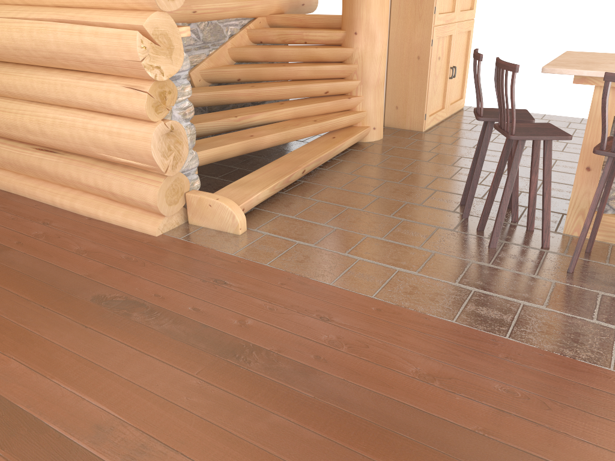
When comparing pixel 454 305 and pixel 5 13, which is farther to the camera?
pixel 5 13

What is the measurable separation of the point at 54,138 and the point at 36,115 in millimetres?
286

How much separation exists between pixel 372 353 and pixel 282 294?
78 cm

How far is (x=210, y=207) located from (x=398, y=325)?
1868mm

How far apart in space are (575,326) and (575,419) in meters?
0.79

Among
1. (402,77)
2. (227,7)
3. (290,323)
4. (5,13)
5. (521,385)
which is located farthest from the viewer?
(402,77)

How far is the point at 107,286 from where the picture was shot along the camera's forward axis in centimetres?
347

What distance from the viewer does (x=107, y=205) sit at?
14.6 ft

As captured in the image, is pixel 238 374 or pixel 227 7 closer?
pixel 238 374

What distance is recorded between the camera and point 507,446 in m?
2.26

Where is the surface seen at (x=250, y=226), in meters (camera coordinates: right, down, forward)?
(-0.46, -0.03, 4.33)

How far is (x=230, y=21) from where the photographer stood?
6243 mm

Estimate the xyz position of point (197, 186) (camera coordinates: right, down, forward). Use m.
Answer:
(-0.92, -0.37, 4.46)

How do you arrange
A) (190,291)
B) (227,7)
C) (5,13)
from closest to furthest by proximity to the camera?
(190,291) → (5,13) → (227,7)

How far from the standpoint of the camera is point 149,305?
3264mm

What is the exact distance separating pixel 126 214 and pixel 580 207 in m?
3.56

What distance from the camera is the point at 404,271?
364cm

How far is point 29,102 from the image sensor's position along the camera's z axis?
4636mm

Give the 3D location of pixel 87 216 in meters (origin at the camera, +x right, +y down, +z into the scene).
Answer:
(-1.86, -0.11, 4.52)

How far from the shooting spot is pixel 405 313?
3.18 meters

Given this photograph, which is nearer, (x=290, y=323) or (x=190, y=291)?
(x=290, y=323)

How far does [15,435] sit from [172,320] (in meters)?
1.00

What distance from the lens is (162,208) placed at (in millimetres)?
4101
